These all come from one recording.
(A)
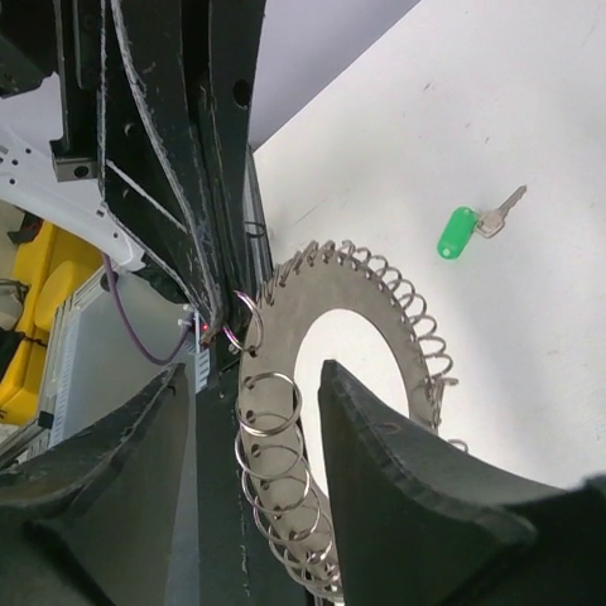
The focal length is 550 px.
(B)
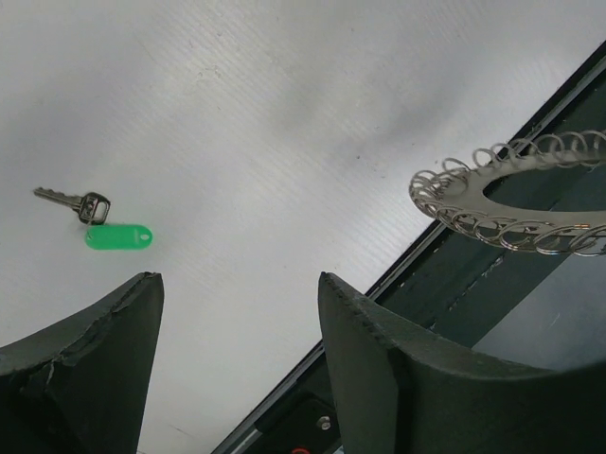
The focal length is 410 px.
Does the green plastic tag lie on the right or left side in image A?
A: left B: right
B
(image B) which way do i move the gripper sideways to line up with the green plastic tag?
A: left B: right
A
